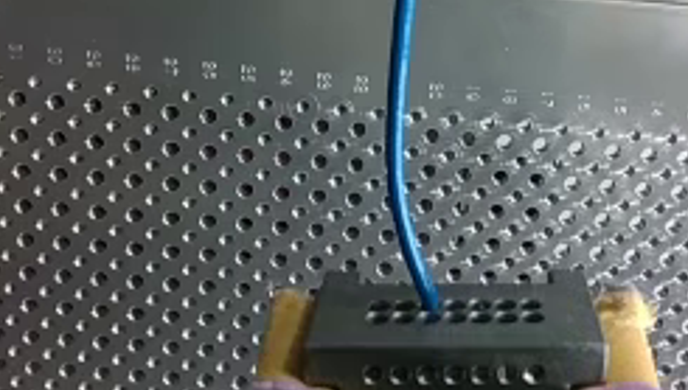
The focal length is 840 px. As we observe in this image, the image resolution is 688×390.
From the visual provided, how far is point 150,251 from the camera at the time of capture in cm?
50.4

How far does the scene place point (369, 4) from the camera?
0.450 meters

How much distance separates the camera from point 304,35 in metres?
0.459

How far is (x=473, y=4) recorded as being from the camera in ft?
1.455

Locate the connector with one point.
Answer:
(450, 349)

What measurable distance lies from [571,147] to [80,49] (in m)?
0.272

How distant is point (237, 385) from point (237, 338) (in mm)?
33

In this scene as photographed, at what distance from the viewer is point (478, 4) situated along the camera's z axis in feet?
1.455

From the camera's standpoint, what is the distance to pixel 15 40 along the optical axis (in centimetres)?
47.6

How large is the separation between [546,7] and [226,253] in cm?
22.8

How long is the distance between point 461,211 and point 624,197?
0.307 ft

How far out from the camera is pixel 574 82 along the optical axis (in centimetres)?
45.0

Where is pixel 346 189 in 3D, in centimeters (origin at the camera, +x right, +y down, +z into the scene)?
(0.2, -0.3, 48.2)

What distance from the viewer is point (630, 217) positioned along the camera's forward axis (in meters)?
0.470

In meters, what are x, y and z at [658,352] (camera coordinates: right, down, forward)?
(0.190, 0.096, 0.495)
